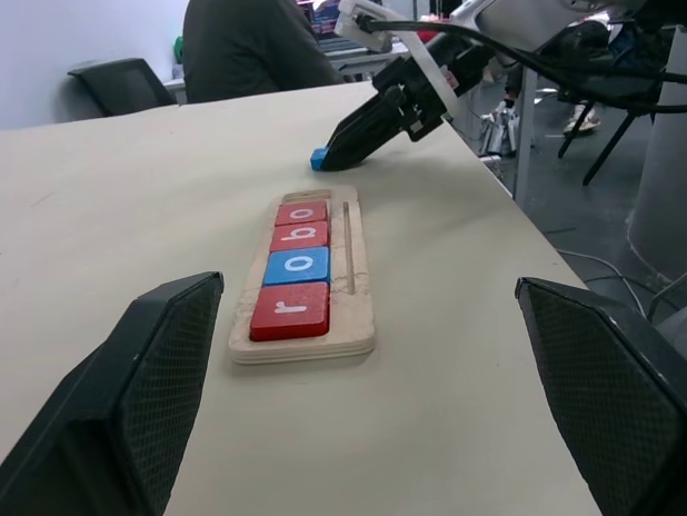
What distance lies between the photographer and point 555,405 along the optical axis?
0.283 ft

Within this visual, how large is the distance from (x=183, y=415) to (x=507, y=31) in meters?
0.312

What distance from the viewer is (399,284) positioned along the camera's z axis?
0.722ft

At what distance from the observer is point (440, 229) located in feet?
0.866

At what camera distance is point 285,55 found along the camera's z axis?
3.100 ft

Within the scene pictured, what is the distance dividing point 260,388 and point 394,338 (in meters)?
0.059

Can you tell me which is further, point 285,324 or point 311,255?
point 311,255

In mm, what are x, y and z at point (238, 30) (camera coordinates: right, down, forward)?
(-227, -491, 930)

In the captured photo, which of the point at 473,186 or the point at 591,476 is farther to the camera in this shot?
the point at 473,186

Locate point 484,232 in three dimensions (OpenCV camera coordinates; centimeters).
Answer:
(8.2, -1.5, 25.5)

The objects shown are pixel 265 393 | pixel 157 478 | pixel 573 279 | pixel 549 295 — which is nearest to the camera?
pixel 157 478

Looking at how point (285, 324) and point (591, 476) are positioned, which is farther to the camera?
point (285, 324)

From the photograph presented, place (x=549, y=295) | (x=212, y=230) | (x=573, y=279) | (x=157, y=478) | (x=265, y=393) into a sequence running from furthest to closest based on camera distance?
(x=212, y=230), (x=573, y=279), (x=265, y=393), (x=549, y=295), (x=157, y=478)

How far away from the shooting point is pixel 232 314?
218 mm

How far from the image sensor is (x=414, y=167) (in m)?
0.348

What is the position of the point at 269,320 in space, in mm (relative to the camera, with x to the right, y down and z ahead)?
(-31, 26, 182)

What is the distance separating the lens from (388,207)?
0.296 m

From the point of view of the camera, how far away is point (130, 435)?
0.059 metres

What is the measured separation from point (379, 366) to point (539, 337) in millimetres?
87

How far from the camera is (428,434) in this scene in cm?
14.1

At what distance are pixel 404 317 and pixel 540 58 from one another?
0.215m

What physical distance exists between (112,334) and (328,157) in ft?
1.016

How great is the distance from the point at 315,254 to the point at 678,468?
18.2cm
